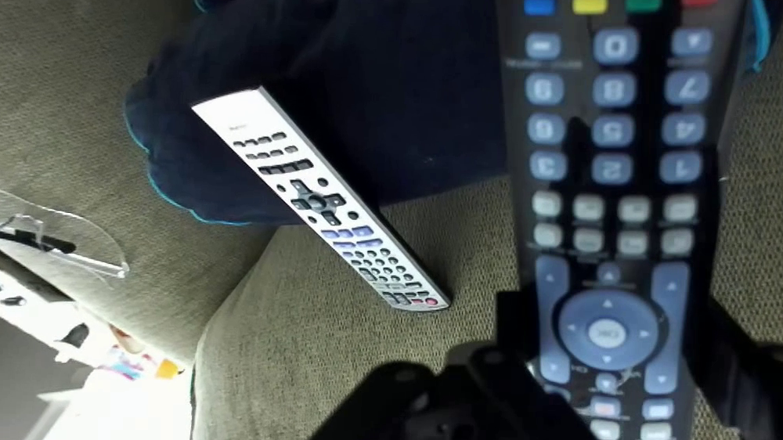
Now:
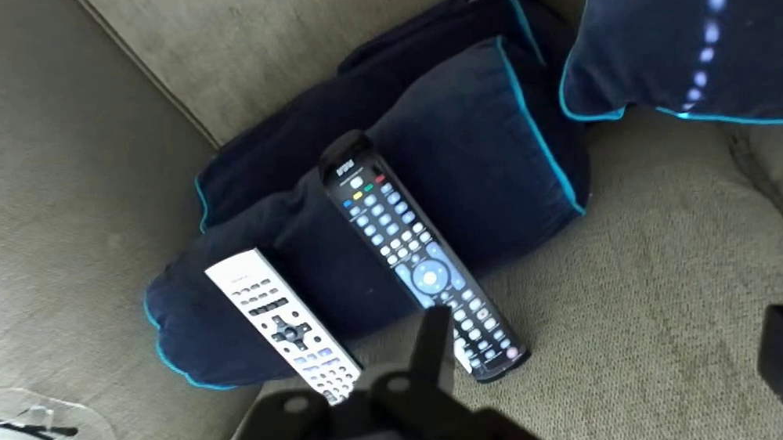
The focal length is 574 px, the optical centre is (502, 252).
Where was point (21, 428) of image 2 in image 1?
[12, 236]
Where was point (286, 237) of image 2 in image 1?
[308, 59]
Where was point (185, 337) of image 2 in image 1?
[181, 173]
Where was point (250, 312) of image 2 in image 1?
[260, 169]
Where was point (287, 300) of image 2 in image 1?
[311, 163]
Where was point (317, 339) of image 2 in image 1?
[353, 215]
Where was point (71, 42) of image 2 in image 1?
out of view
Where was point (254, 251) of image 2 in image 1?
[259, 91]
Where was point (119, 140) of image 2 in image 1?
out of view
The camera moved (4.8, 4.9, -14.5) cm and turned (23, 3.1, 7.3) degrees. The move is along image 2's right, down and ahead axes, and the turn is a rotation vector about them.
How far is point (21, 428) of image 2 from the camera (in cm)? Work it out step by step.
Same point in image 1: (12, 236)
Lens distortion: small
Corrected for the turn = (12, 236) rotated by (-23, -3.1, -7.3) degrees = (-81, 560)
Shift in y = 560 - 428 = 132 px
Pixels from centre = 560 - 252 = 308 px
Depth = (focal length × move down - pixels from centre × move ahead) / shift = (574 × 4.9 - 308 × (-14.5)) / 132 = (2812.6 - (-4466)) / 132 = 7278.6 / 132 = 55.1 cm
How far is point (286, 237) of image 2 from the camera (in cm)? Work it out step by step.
Same point in image 1: (308, 59)
Lens distortion: small
Corrected for the turn = (308, 59) rotated by (-23, -3.1, -7.3) degrees = (273, 322)
Shift in y = 322 - 237 = 85 px
Pixels from centre = 322 - 252 = 70 px
Depth = (focal length × move down - pixels from centre × move ahead) / shift = (574 × 4.9 - 70 × (-14.5)) / 85 = (2812.6 - (-1015)) / 85 = 3827.6 / 85 = 45.0 cm
